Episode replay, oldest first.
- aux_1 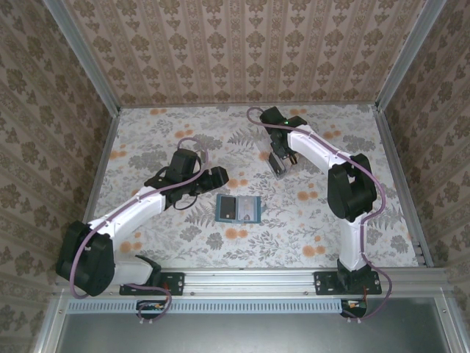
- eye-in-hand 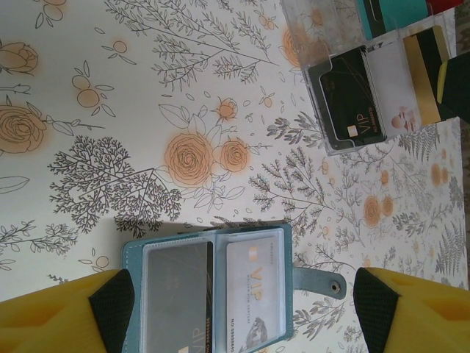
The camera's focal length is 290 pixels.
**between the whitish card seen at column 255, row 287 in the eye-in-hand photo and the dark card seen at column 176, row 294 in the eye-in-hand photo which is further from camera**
the whitish card

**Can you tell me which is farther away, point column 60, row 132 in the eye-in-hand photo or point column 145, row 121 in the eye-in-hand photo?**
point column 145, row 121 in the eye-in-hand photo

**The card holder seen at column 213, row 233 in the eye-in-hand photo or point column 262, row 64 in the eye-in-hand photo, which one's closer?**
the card holder seen at column 213, row 233 in the eye-in-hand photo

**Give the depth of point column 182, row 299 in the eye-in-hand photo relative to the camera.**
19.2 cm

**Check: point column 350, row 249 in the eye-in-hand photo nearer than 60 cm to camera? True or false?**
true

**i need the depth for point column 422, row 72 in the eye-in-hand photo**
26.6 cm

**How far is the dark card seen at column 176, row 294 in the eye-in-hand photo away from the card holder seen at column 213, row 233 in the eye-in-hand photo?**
5.1 cm

